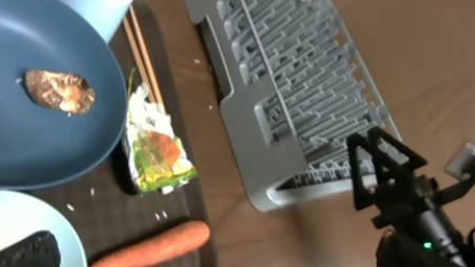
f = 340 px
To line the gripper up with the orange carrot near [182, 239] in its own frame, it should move 4 centimeters left and 17 centimeters down.
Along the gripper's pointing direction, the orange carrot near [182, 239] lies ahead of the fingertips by 18 centimeters.
